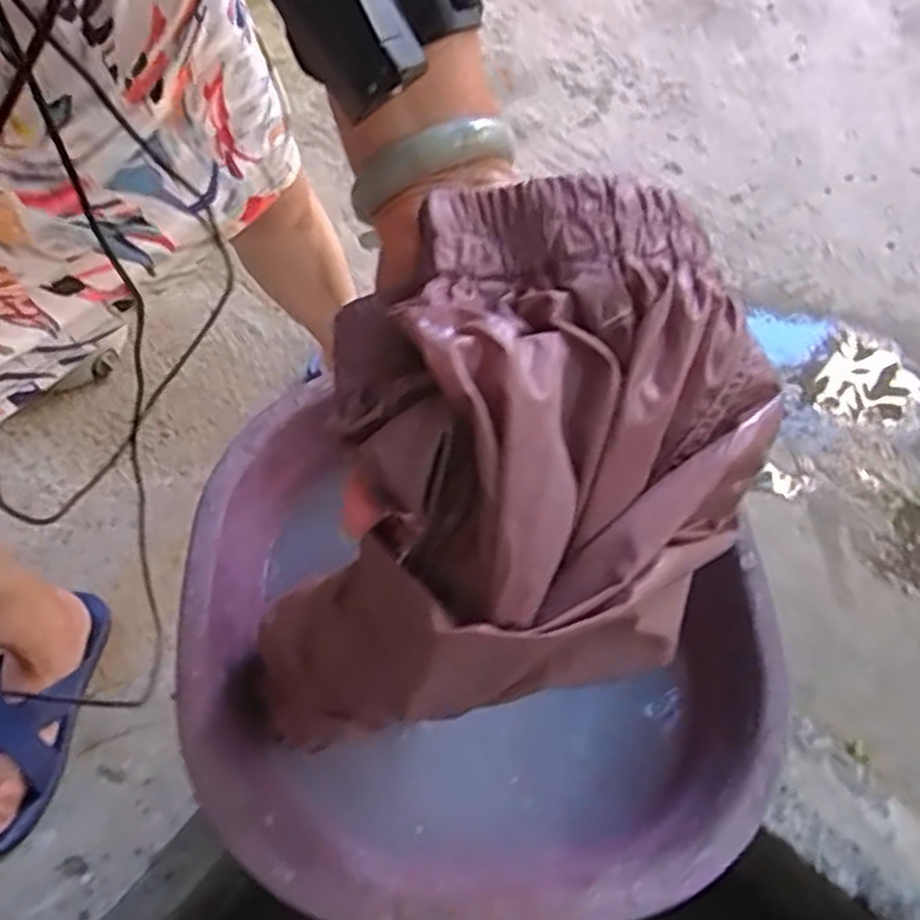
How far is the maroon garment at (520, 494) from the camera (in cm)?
29.3
